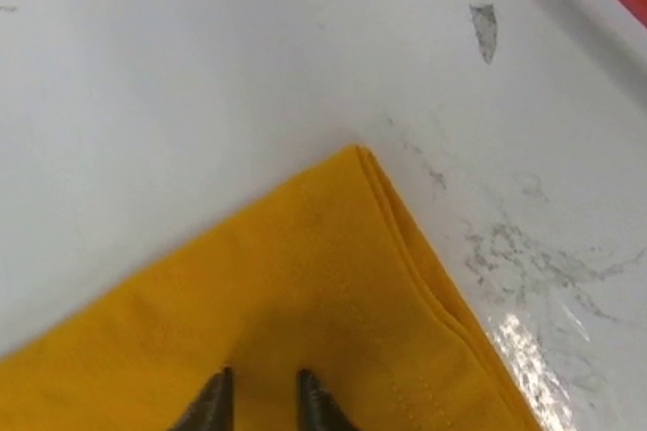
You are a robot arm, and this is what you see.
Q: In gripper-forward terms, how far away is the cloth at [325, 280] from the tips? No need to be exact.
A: Roughly 0.02 m ahead of the tips.
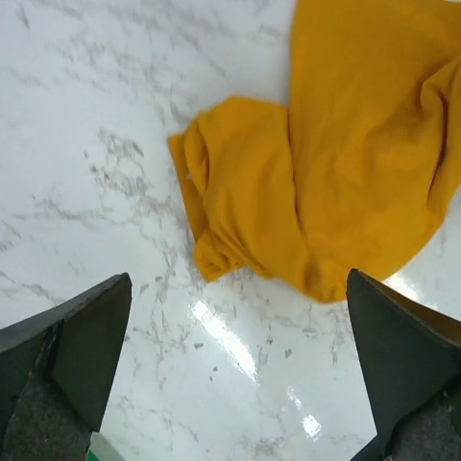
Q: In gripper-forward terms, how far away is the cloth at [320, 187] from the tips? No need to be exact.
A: Roughly 0.20 m ahead of the tips.
